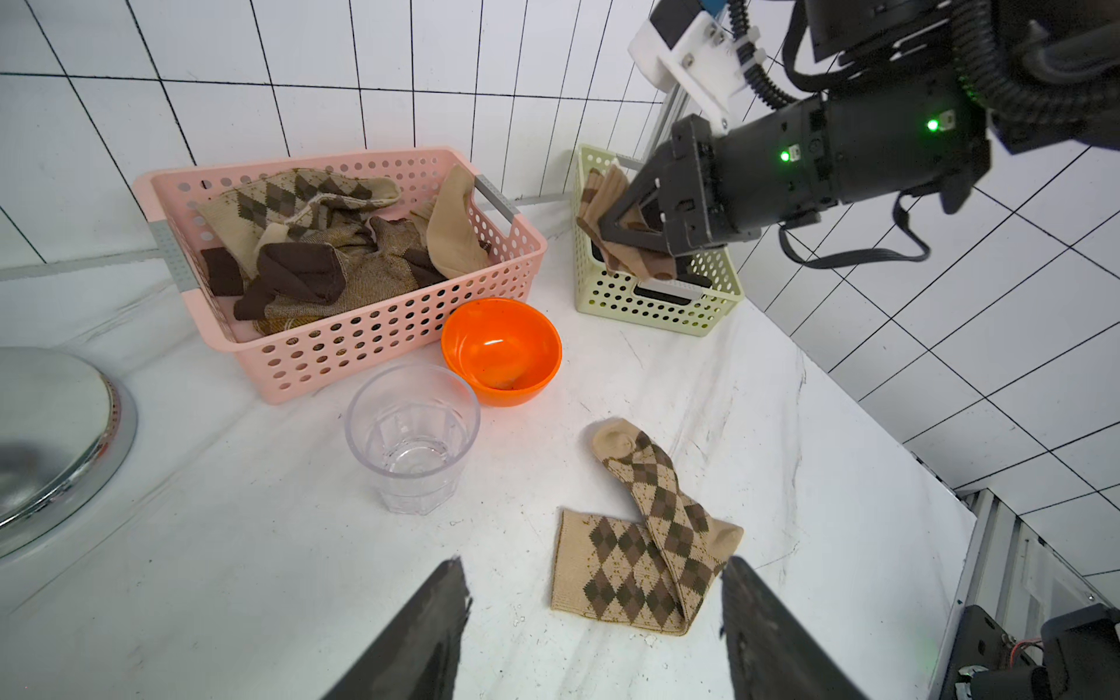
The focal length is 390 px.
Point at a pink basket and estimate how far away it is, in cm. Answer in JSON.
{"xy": [293, 360], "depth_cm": 30.4}
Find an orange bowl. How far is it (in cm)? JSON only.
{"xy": [499, 341], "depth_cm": 40.9}
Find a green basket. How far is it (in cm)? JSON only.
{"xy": [604, 290], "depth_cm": 47.6}
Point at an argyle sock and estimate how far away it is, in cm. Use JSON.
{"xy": [632, 574], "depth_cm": 32.8}
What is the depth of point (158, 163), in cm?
36.7
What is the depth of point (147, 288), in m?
0.35
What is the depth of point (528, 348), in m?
0.41
